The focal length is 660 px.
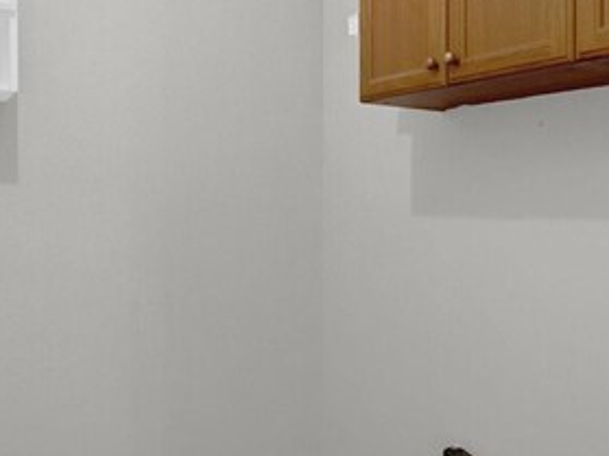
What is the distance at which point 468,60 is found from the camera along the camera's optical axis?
169cm

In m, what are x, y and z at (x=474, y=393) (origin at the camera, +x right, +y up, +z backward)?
(0.55, -0.54, -2.17)

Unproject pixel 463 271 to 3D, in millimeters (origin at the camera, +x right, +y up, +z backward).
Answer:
(524, -142, -2194)

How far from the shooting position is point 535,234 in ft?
6.40

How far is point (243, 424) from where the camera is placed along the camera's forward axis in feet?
8.64

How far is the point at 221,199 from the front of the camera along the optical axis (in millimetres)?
2529

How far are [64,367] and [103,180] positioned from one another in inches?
25.5

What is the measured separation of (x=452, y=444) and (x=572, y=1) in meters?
1.47

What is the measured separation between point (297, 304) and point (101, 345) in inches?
32.8

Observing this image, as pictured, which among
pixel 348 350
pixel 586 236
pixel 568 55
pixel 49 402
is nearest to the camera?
pixel 568 55

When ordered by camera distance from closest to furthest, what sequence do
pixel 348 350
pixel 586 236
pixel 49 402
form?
pixel 586 236 < pixel 49 402 < pixel 348 350

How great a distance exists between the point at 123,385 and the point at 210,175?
0.82 metres

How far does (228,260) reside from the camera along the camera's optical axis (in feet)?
8.40

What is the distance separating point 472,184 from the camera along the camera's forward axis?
2140 millimetres

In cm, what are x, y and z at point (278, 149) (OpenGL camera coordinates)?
(-11, 32, -267)

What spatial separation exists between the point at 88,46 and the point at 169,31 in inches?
12.2

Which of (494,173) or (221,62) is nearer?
(494,173)

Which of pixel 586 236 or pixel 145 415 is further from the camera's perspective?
pixel 145 415

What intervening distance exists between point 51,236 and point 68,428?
0.65m

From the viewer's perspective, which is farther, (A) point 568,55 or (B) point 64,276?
(B) point 64,276

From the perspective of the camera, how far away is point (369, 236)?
258 cm

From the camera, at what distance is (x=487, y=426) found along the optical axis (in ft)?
6.97

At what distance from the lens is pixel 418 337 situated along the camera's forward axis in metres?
2.38
